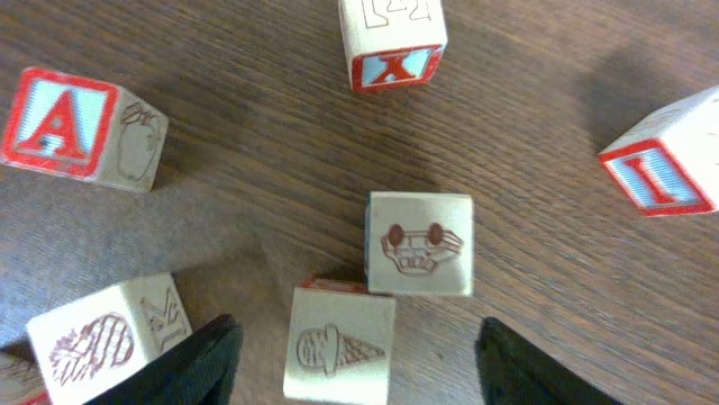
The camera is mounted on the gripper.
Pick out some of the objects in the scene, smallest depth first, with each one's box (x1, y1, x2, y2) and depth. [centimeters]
- wooden alphabet block: [27, 273, 191, 404]; 10.5 cm
- wooden alphabet block: [284, 280, 395, 405]; 10.6 cm
- wooden alphabet block: [365, 192, 473, 296]; 11.0 cm
- wooden alphabet block: [0, 68, 169, 191]; 11.0 cm
- wooden alphabet block: [339, 0, 447, 92]; 12.0 cm
- wooden alphabet block: [599, 87, 719, 216]; 12.1 cm

